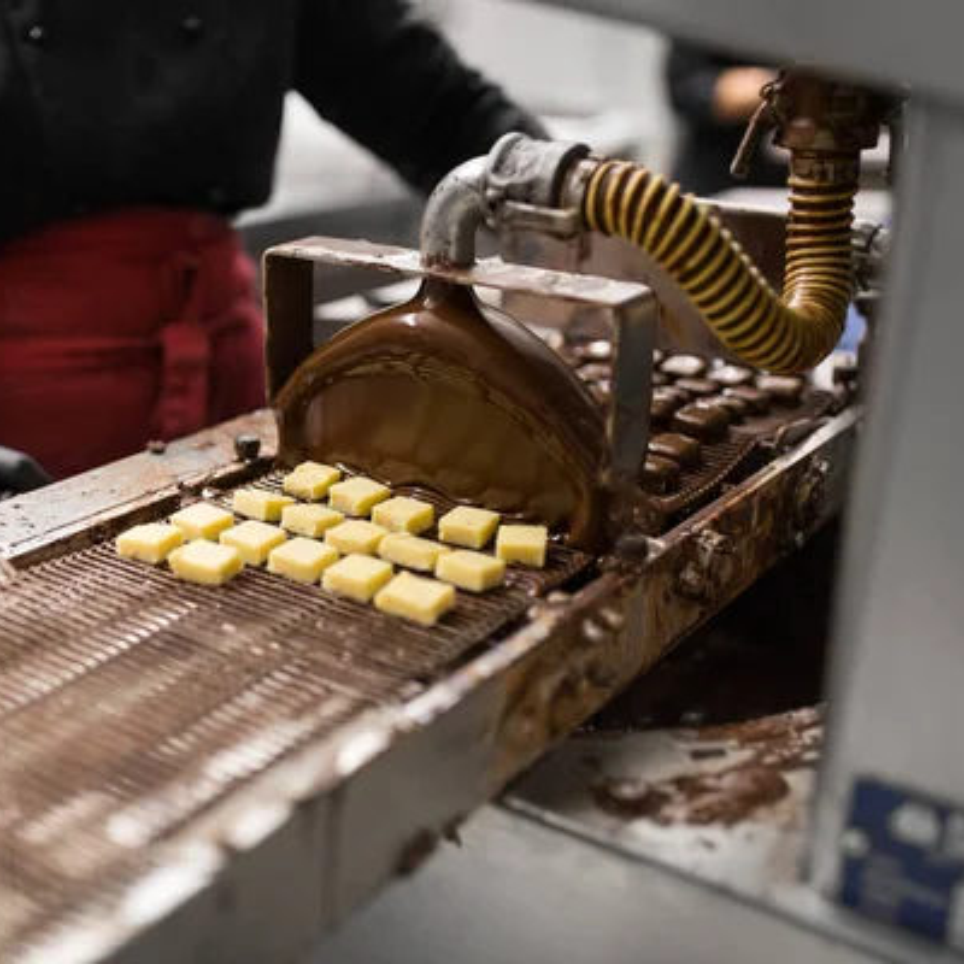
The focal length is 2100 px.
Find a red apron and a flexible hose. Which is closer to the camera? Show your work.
Red apron: pixel (54, 353), depth ≈ 164.7 cm
Flexible hose: pixel (733, 268), depth ≈ 115.6 cm
Comparison: 115.6 < 164.7
Closer to the camera: flexible hose
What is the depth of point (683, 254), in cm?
114.5
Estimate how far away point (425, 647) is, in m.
1.117
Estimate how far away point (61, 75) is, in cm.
159.5
